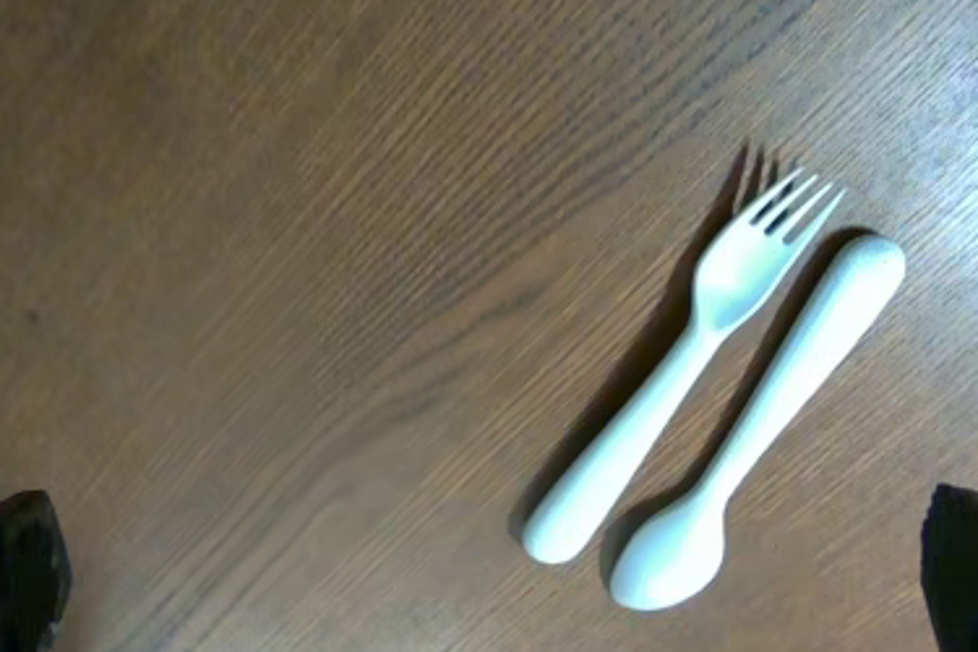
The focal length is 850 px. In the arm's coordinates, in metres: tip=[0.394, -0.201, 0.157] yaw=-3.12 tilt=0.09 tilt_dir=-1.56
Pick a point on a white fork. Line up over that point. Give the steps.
White fork: at (749, 256)
Spot straight below the gripper: (475, 165)
Offset right in the image ≈ 0.082 m
Offset up in the image ≈ -0.027 m
Image right, in the arm's axes = (cos(yaw), sin(yaw)) = (cos(-3.12), sin(-3.12)) = (-1.000, -0.022)
Image up, in the arm's axes = (-sin(yaw), cos(yaw)) = (0.022, -1.000)
Move = offset right × image right + offset up × image up = 0.082 × (-1.000, -0.022) + (-0.027) × (0.022, -1.000) = (-0.083, 0.025) m
Target = tip + move = (0.394, -0.201) + (-0.083, 0.025) = (0.311, -0.176) m
Length of the move = √((-0.083)² + 0.025²) = 0.087 m
Lined up before moving (within 0.02 m)? 0.087 ≥ 0.02, so no
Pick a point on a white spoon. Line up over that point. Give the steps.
White spoon: at (674, 548)
Spot straight below the gripper: (475, 165)
Offset right in the image ≈ 0.069 m
Offset up in the image ≈ -0.136 m
Image right, in the arm's axes = (cos(yaw), sin(yaw)) = (cos(-3.12), sin(-3.12)) = (-1.000, -0.022)
Image up, in the arm's axes = (-sin(yaw), cos(yaw)) = (0.022, -1.000)
Move = offset right × image right + offset up × image up = 0.069 × (-1.000, -0.022) + (-0.136) × (0.022, -1.000) = (-0.072, 0.134) m
Target = tip + move = (0.394, -0.201) + (-0.072, 0.134) = (0.322, -0.067) m
Length of the move = √((-0.072)² + 0.134²) = 0.152 m
Lined up before moving (within 0.02 m)? 0.152 ≥ 0.02, so no
